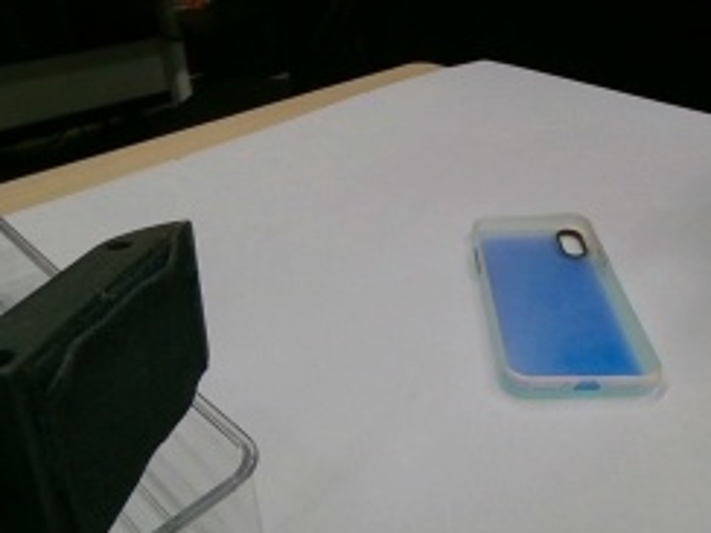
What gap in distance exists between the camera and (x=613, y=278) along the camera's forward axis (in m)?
0.342

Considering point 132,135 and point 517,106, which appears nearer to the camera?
point 517,106

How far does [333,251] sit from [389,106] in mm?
255

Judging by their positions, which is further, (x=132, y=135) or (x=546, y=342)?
(x=132, y=135)

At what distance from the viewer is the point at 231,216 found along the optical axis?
0.422m

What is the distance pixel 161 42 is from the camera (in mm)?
1750

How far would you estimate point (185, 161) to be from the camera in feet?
1.642

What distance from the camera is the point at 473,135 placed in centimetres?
52.8

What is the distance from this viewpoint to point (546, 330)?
1.014 ft

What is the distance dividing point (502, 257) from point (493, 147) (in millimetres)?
170

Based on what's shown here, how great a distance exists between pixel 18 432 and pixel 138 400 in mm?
19

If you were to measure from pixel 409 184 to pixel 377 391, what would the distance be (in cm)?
20.6

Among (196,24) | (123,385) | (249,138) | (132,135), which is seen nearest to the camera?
(123,385)

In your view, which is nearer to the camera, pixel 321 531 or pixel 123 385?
pixel 123 385

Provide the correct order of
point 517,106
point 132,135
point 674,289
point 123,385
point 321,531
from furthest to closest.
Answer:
point 132,135, point 517,106, point 674,289, point 321,531, point 123,385

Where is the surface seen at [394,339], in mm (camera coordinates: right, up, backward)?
(20, -36, -313)

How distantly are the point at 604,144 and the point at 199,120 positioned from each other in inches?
30.91

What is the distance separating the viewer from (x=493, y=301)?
1.076 ft

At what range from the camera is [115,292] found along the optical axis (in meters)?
0.081

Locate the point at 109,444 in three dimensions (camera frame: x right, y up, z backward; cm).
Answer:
(-2.8, -2.0, -7.9)

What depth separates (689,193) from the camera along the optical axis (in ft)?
1.406

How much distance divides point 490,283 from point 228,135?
32.4 cm

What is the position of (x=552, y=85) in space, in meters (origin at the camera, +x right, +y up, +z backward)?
(0.209, 0.193, -0.645)
